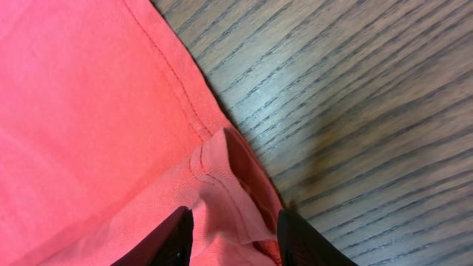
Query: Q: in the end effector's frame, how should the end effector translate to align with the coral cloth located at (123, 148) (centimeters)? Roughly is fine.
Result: 7 centimetres left / 0 centimetres up
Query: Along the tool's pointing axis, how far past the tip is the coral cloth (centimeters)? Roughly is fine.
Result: 5 centimetres
